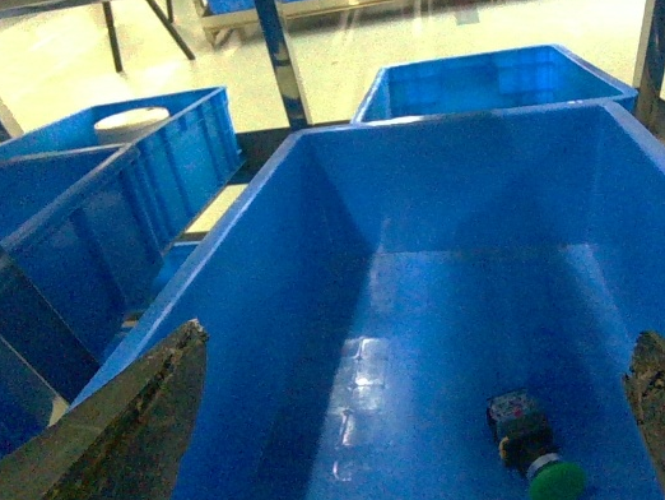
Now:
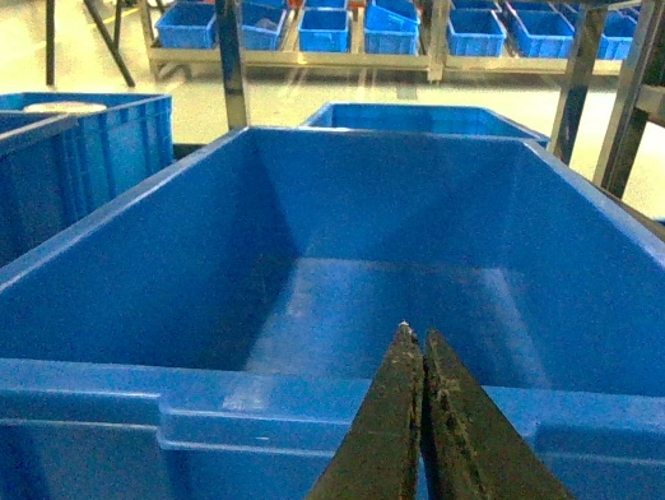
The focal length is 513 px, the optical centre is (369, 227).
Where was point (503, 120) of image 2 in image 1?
[577, 63]
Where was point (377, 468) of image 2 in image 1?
on the gripper
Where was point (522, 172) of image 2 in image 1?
[607, 142]
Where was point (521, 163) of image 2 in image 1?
[603, 135]
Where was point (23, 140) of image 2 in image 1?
[93, 187]
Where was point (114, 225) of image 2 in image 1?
[180, 309]
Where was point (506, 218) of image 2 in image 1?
[591, 190]
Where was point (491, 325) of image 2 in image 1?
[584, 318]
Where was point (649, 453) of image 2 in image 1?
out of view
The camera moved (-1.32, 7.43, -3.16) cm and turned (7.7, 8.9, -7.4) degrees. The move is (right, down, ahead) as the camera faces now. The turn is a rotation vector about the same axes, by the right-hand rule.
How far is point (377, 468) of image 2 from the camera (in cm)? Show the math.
Same point in image 1: it moves with the camera, so can't triangulate
Estimated depth ≈ 6.5 cm
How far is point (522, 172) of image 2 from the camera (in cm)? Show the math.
Same point in image 1: (607, 142)
Lens distortion: small
Corrected for the turn = (607, 142) rotated by (-7.7, -8.9, 7.4) degrees = (518, 239)
Disparity in y = 239 − 172 = 67 px
Pixels from centre = 239 − 227 = 12 px
Depth = (focal length × move down − pixels from centre × move ahead) / disparity = (513 × 7.43 − 12 × (-3.16)) / 67 = (3811.59 − (-37.92)) / 67 = 3849.51 / 67 = 57.5 cm
